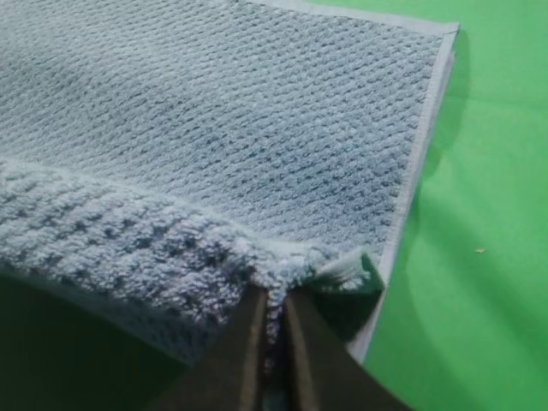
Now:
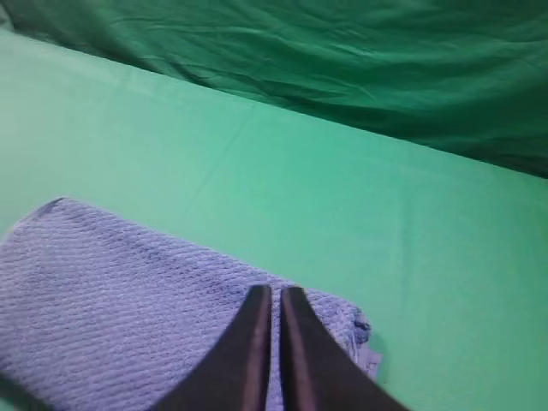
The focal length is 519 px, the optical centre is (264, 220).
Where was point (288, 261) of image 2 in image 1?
out of view
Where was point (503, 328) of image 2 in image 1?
out of view
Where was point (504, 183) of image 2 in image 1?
out of view
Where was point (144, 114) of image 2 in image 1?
out of view
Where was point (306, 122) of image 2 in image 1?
out of view
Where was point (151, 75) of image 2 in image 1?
out of view
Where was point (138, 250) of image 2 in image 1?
out of view
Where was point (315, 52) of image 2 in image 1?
out of view
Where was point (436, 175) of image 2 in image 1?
out of view
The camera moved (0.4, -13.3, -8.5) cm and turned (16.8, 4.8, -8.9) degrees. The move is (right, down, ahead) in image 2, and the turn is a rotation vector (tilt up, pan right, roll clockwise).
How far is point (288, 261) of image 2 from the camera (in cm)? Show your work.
In image 1: out of view, so can't triangulate
Depth ≈ 51.3 cm
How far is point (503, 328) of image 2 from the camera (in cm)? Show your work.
In image 1: out of view, so can't triangulate
Depth ≈ 47.8 cm
